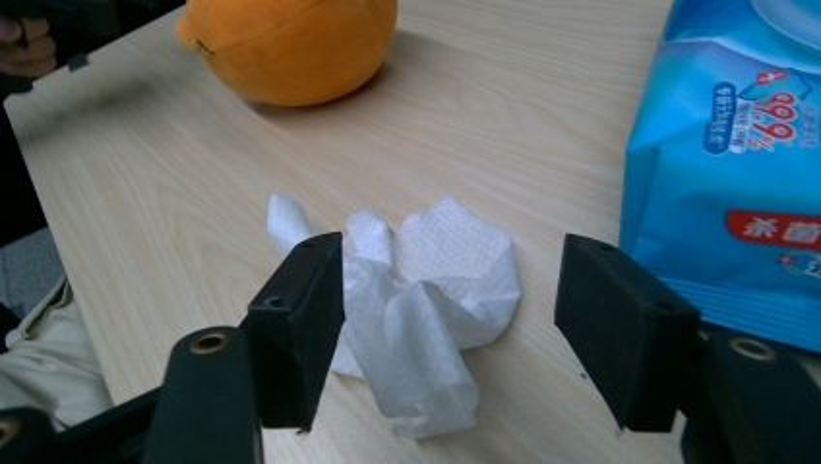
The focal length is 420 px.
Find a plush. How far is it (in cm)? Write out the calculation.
Position in the image: (295, 53)
Endpoints: (198, 53), (386, 53)
Size in the image = 386 - 198 = 188 px
Real size: about 11.7 cm
Depth = focal length * real size / size in the image = 420 * 11.7 / 188 = 26.1 cm
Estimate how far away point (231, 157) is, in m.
0.282
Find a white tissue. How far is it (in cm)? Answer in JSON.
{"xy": [465, 302], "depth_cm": 16.4}
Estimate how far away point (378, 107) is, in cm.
28.0
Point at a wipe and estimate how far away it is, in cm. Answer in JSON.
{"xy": [723, 207], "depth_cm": 11.5}
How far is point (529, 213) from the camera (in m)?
0.194
